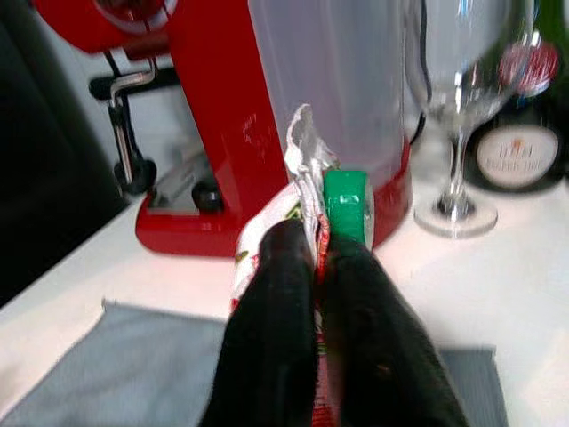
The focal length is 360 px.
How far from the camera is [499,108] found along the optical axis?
0.818 feet

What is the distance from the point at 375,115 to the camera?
9.67 inches

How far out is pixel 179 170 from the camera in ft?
1.412

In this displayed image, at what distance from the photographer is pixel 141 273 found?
337 millimetres

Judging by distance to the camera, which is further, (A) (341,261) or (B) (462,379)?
(B) (462,379)

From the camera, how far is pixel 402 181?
29.7 centimetres

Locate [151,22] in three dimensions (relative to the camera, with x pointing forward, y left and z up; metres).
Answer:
(0.225, 0.082, 0.116)

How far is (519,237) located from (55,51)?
651 millimetres

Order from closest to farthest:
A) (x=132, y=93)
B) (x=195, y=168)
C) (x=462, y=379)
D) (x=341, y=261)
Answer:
1. (x=341, y=261)
2. (x=462, y=379)
3. (x=132, y=93)
4. (x=195, y=168)

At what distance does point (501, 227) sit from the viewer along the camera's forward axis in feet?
0.939

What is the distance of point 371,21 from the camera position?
0.718 ft

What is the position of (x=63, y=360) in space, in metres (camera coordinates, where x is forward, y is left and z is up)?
(0.255, 0.157, -0.110)

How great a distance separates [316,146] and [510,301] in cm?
18.8

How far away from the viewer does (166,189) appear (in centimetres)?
38.8

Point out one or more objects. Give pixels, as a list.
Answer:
- wine glass (458, 107)

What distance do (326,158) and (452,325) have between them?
15.8 centimetres

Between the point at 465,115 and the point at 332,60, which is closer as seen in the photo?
the point at 332,60

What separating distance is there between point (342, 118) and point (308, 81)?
0.033 metres
